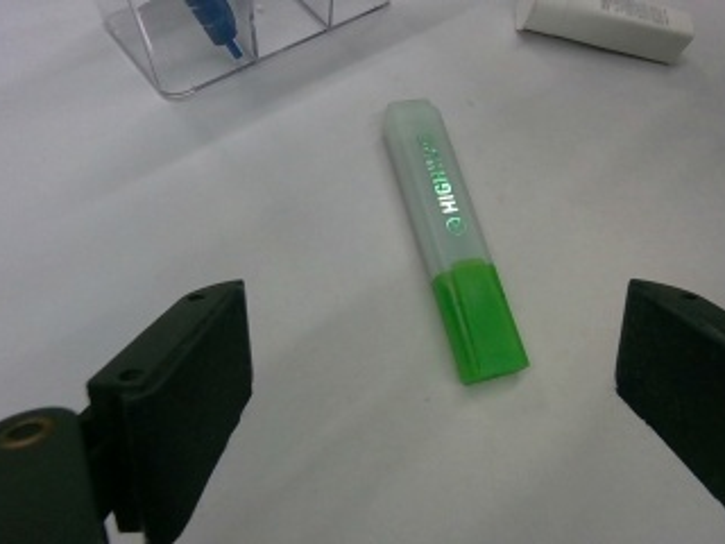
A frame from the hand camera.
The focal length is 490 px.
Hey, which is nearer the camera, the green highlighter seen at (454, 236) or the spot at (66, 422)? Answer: spot at (66, 422)
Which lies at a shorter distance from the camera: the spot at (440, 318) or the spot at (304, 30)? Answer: spot at (440, 318)
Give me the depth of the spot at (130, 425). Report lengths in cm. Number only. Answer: 6.3
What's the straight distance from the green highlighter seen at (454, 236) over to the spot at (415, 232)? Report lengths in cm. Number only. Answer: 1.7
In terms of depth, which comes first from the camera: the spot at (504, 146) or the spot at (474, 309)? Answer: spot at (474, 309)
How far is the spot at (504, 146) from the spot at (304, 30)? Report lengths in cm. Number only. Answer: 10.8
